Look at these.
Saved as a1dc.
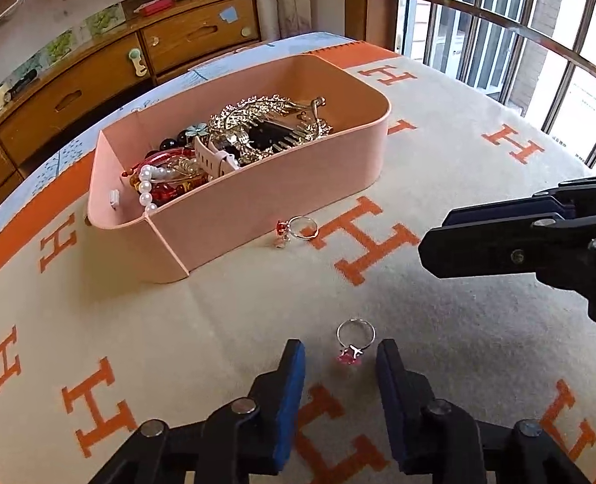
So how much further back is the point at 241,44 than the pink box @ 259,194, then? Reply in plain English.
Looks like 63.0 cm.

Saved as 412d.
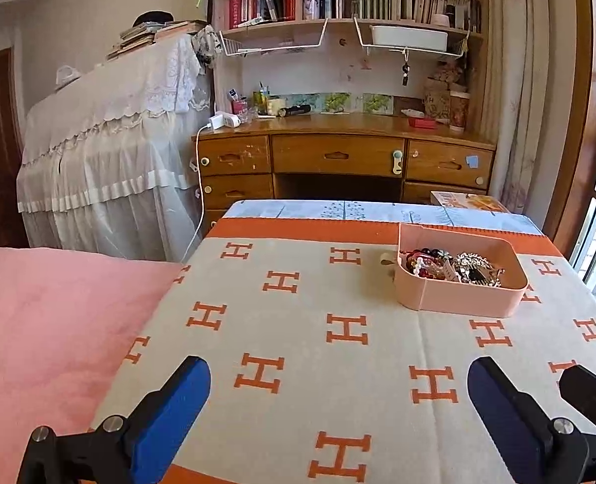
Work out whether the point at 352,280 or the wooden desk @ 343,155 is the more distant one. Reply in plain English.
I think the wooden desk @ 343,155.

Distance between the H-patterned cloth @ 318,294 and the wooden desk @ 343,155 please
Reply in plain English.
Close to 79.8 cm.

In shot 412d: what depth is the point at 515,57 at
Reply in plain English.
I'd estimate 70.2 cm.

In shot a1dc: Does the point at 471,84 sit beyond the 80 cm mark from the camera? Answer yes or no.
yes

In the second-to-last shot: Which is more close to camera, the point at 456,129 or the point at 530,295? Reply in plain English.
That would be the point at 530,295.

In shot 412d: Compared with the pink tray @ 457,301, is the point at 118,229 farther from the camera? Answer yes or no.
yes

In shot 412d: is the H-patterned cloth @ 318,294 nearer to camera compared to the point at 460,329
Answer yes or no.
no

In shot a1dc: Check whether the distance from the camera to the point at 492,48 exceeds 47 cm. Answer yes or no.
yes

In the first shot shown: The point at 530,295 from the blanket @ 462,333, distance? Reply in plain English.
~4.9 cm

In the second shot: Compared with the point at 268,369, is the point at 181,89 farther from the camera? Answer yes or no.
yes

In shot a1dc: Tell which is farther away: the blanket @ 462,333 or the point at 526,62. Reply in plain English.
Looks like the point at 526,62.

